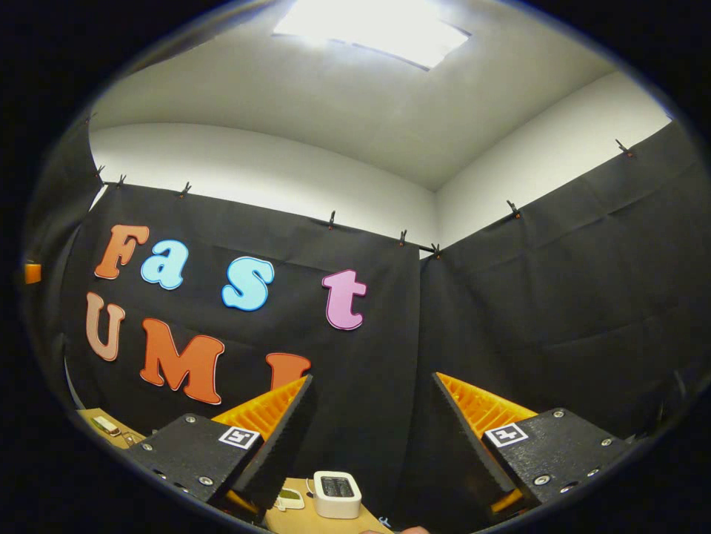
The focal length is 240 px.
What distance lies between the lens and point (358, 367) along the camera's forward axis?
28.44 inches

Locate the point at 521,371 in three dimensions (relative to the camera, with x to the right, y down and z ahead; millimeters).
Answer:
(464, 335, 482)

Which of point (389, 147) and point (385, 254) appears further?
point (389, 147)

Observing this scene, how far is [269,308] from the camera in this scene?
2.376 ft

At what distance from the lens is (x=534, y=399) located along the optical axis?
1.315 ft

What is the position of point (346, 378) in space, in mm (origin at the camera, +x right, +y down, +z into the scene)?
(-36, 414, 697)

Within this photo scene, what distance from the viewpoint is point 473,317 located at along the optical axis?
733 millimetres

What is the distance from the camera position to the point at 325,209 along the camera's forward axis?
66.56 inches

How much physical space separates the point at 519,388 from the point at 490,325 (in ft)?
0.851

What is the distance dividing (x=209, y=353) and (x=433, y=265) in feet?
3.203

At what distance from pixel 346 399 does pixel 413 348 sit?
12.55 inches

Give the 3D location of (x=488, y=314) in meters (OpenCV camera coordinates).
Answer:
(0.437, 0.175, 0.676)

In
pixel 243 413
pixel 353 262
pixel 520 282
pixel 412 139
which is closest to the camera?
pixel 243 413

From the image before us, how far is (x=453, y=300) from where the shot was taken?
85.6 centimetres

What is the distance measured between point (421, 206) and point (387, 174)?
1.507 ft

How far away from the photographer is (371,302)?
2.720 feet

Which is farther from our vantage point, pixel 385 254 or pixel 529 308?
pixel 385 254

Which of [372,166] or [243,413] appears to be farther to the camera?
[372,166]

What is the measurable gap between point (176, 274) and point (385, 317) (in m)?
0.786

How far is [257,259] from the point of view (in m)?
0.786

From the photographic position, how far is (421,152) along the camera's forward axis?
177.5 centimetres

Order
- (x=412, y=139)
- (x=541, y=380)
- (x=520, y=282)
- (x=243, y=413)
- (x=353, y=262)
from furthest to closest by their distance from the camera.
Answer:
(x=412, y=139) > (x=353, y=262) > (x=520, y=282) > (x=541, y=380) > (x=243, y=413)

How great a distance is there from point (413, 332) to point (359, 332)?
0.691ft
